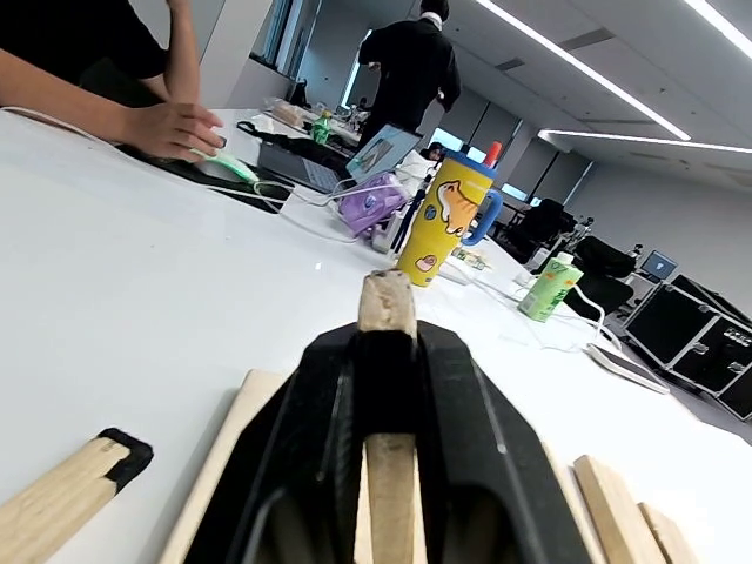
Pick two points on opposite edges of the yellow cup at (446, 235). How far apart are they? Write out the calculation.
Real span ≈ 20.2 cm
Edges: (421, 286), (482, 165)
Span in the image = sqrt((482 - 421)^2 + (286 - 165)^2) = 136 px
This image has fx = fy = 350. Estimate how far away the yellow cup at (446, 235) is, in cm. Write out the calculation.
Distance = focal length * real span / span in the image = 350 * 20.2 / 136 = 52.0 cm
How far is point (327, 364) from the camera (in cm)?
7.3
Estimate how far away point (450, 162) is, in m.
0.522
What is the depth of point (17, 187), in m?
0.316
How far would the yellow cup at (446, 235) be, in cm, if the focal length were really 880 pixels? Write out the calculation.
Distance = focal length * real span / span in the image = 880 * 20.2 / 136 = 130.7 cm
